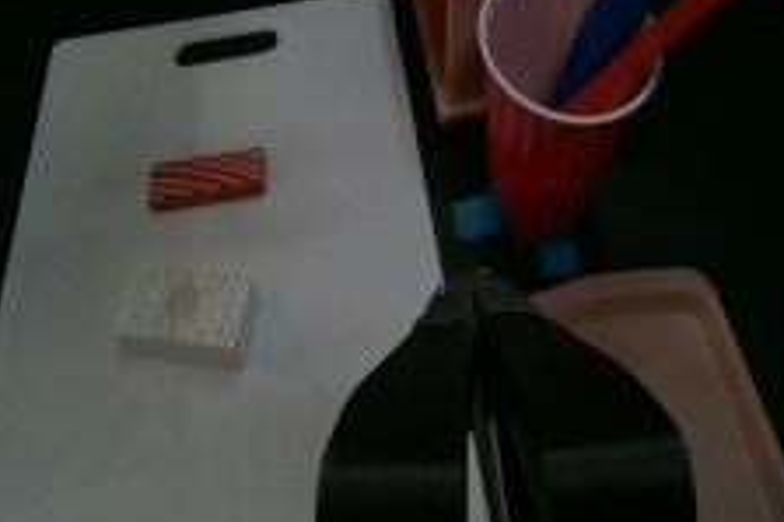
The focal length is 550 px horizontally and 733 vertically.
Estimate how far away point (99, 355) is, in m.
0.34
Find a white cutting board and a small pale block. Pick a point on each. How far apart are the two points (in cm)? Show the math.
White cutting board: at (152, 516), depth ≈ 29.6 cm
Small pale block: at (169, 313), depth ≈ 34.4 cm
Offset across the image ≈ 7.9 cm
Depth offset = 34.4 - 29.6 = 4.8 cm
Distance = sqrt(offset across the image^2 + depth offset^2) = sqrt(7.9^2 + 4.8^2) = 9.2 cm
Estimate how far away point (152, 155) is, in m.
0.41
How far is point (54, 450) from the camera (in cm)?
31.3
